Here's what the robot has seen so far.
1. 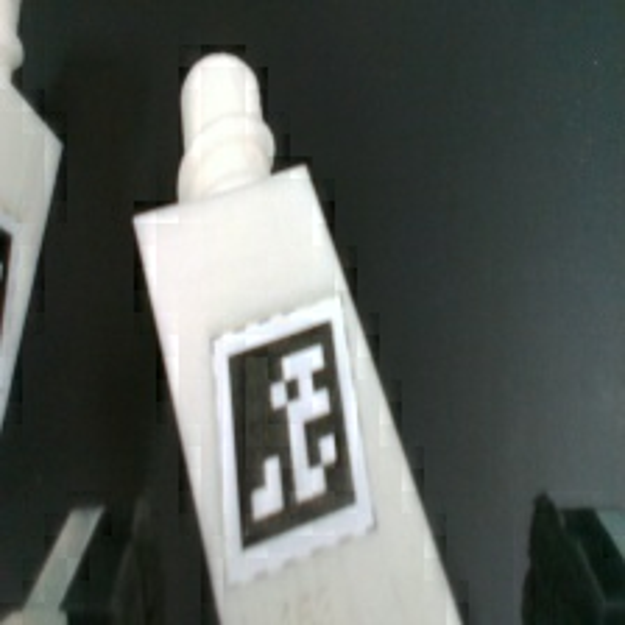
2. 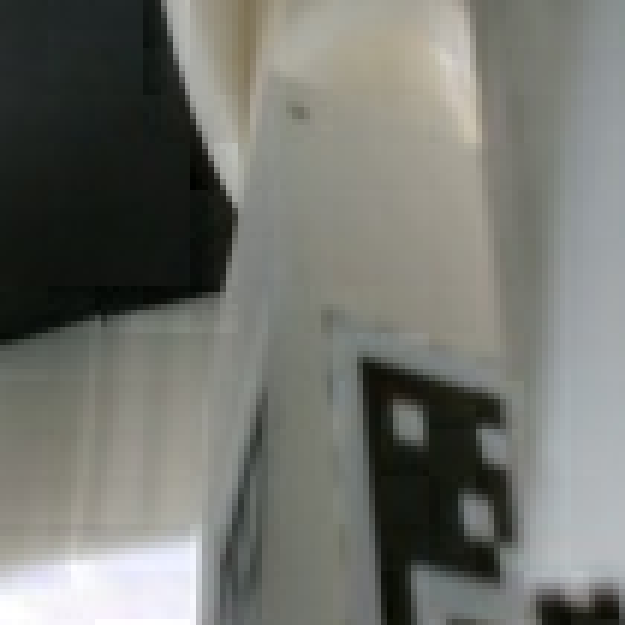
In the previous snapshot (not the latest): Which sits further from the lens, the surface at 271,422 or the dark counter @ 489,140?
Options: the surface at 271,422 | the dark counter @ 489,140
the dark counter @ 489,140
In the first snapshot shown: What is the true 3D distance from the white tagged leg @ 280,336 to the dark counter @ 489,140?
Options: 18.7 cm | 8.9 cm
8.9 cm
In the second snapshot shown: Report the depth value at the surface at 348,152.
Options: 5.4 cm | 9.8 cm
9.8 cm
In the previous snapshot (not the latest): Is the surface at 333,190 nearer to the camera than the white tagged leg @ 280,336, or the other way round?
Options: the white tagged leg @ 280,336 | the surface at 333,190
the white tagged leg @ 280,336
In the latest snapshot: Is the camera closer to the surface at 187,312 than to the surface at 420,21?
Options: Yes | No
No
